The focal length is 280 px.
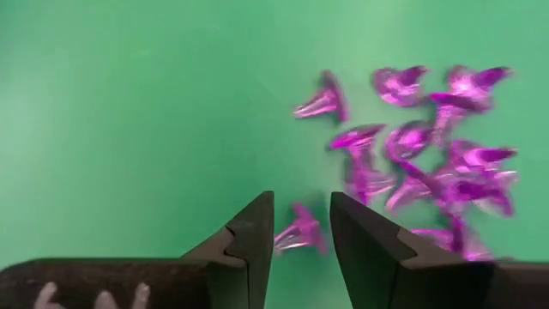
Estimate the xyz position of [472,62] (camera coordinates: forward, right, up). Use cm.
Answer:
(13.2, 9.4, 4.5)

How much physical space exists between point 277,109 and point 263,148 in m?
0.019

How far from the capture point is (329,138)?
125 mm

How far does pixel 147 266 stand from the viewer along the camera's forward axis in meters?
0.035

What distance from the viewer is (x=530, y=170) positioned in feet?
0.412

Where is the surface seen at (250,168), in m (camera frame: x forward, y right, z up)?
(0.122, -0.011, -0.005)

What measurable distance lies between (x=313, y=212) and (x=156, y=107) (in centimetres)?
8.4

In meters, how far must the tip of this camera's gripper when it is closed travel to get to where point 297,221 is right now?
0.014

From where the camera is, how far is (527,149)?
12.7 cm

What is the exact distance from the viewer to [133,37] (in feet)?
0.425

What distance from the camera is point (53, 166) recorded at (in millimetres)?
120

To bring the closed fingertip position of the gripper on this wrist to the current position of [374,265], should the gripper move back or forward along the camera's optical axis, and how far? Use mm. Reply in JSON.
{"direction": "back", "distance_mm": 42}

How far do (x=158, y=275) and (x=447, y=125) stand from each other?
132 millimetres

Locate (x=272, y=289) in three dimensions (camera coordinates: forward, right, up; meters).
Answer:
(0.116, -0.001, -0.055)

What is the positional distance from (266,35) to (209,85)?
1.41 inches

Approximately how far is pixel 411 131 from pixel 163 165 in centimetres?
11.1

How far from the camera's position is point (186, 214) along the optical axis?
11.9 centimetres

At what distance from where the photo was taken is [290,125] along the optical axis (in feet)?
0.411

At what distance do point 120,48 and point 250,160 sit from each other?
0.081 m

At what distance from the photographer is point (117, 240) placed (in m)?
0.117

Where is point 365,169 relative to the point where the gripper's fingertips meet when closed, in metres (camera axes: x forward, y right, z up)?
(0.012, 0.029, 0.013)

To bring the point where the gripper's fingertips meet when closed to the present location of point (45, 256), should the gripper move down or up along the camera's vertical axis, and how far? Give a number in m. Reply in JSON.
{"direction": "down", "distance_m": 0.023}
